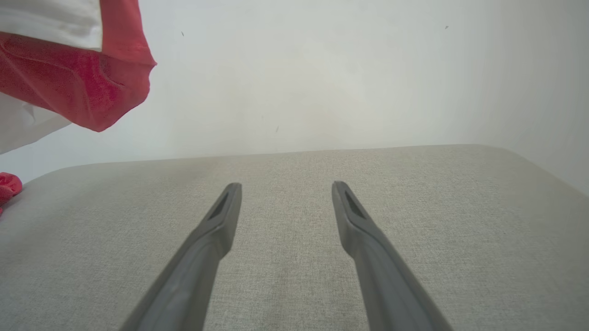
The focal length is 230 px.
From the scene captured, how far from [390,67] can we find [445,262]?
455 mm

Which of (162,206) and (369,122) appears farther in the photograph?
(369,122)

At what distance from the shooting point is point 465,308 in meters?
0.170

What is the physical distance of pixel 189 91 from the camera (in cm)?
57.3

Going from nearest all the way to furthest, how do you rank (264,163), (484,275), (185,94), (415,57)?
(484,275), (264,163), (415,57), (185,94)

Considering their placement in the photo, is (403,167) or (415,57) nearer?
(403,167)

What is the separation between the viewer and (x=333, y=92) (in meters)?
0.543

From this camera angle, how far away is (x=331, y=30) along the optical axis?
0.482 meters

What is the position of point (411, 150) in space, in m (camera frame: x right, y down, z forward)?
(0.217, -0.062, 0.423)

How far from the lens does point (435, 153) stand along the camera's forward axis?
394 mm

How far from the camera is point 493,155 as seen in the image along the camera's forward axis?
0.382 meters

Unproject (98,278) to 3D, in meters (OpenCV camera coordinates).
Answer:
(-0.201, 0.098, 0.222)

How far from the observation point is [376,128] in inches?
22.61

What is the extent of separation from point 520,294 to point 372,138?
1.523ft

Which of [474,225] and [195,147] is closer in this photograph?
[474,225]

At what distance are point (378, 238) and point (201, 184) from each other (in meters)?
0.331

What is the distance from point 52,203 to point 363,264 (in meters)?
0.505

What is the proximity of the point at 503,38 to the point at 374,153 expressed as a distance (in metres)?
0.383

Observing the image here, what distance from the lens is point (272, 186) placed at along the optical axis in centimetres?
33.1

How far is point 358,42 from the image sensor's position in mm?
486

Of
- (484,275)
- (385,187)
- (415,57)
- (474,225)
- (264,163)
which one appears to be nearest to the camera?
(484,275)

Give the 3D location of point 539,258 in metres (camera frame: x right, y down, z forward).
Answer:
(0.225, 0.070, 0.197)

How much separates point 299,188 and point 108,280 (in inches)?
9.35
